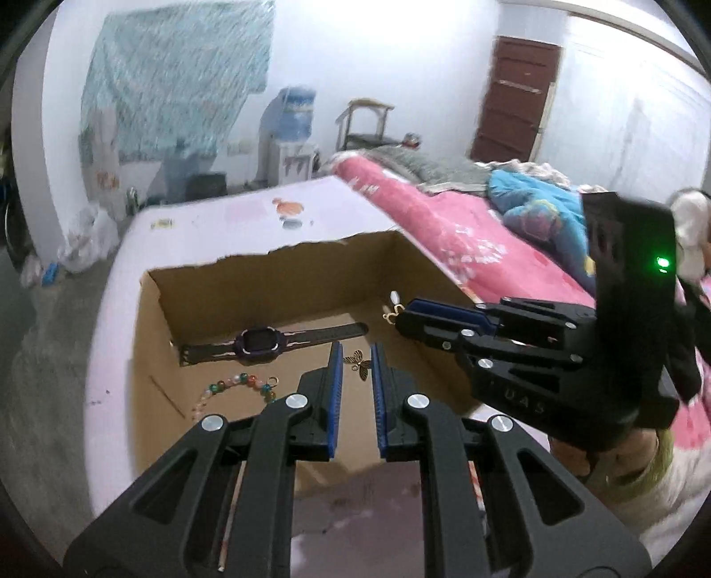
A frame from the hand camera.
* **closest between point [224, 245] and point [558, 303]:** point [558, 303]
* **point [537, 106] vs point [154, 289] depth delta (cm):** 159.0
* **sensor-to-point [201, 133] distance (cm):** 138.3
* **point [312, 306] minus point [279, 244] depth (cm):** -13.3
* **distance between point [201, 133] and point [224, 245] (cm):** 153.9
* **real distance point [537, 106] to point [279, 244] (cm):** 284.0
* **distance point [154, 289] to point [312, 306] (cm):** 18.8
